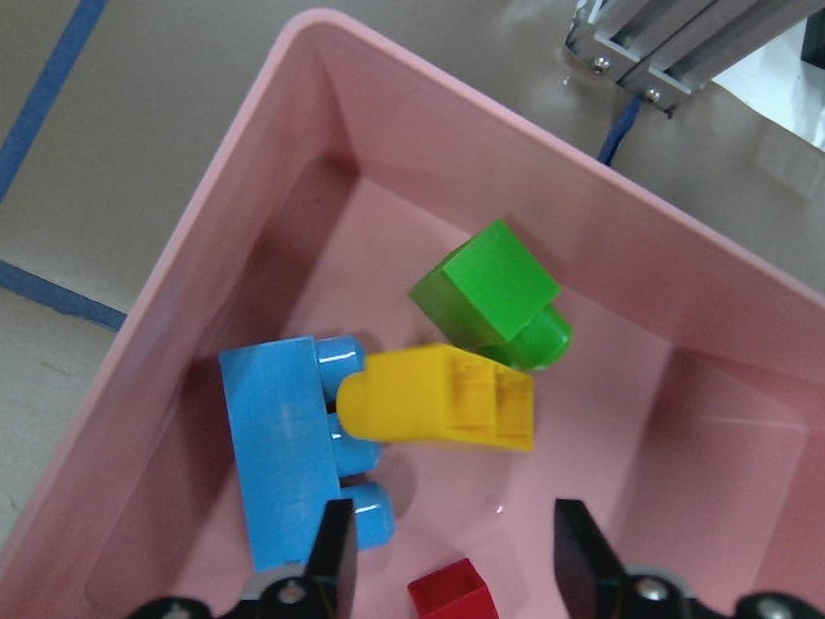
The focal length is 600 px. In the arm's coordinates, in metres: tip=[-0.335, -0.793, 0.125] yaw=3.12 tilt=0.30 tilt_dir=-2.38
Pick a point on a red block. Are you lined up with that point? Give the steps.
Red block: pixel (451, 595)
Spot straight below the gripper: (389, 461)
Offset right in the image ≈ 0.021 m
Offset up in the image ≈ -0.054 m
Image right, in the arm's axes = (cos(yaw), sin(yaw)) = (cos(3.12), sin(3.12)) = (-1.000, 0.022)
Image up, in the arm's axes = (-sin(yaw), cos(yaw)) = (-0.022, -1.000)
Move = offset right × image right + offset up × image up = 0.021 × (-1.000, 0.022) + (-0.054) × (-0.022, -1.000) = (-0.020, 0.054) m
Goal = tip + move = (-0.335, -0.793) + (-0.020, 0.054) = (-0.355, -0.739) m
Distance to move = √((-0.020)² + 0.054²) = 0.058 m
Lined up (within 0.02 m)? 0.058 ≥ 0.02, so no
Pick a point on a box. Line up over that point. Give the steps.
Box: pixel (169, 323)
Spot straight below the gripper: (389, 461)
Offset right in the image ≈ -0.084 m
Offset up in the image ≈ 0.059 m
Image right, in the arm's axes = (cos(yaw), sin(yaw)) = (cos(3.12), sin(3.12)) = (-1.000, 0.022)
Image up, in the arm's axes = (-sin(yaw), cos(yaw)) = (-0.022, -1.000)
Move = offset right × image right + offset up × image up = -0.084 × (-1.000, 0.022) + 0.059 × (-0.022, -1.000) = (0.083, -0.061) m
Goal = tip + move = (-0.335, -0.793) + (0.083, -0.061) = (-0.252, -0.854) m
Distance to move = √(0.083² + (-0.061)²) = 0.103 m
Already lined up (within 0.02 m)? 0.103 ≥ 0.02, so no
